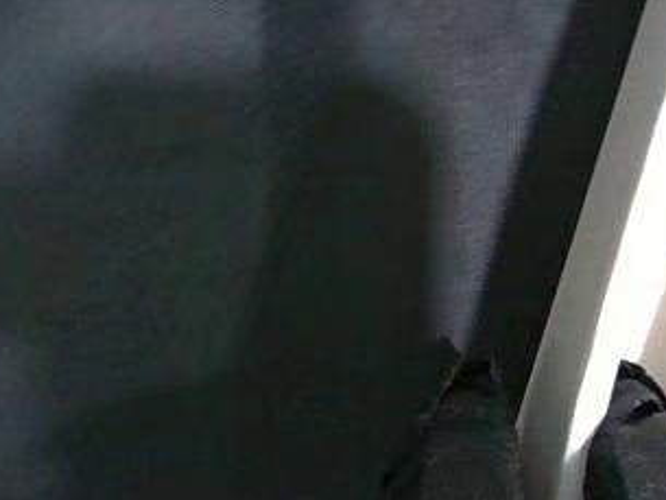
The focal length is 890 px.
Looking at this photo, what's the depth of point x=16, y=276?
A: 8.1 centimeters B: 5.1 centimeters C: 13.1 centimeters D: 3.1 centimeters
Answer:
C
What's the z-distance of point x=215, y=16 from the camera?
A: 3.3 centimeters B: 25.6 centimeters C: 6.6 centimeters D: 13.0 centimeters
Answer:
D
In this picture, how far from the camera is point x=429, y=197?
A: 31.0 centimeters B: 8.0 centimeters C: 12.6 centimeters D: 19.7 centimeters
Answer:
C
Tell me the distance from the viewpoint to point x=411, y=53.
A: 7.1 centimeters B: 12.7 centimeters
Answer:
B
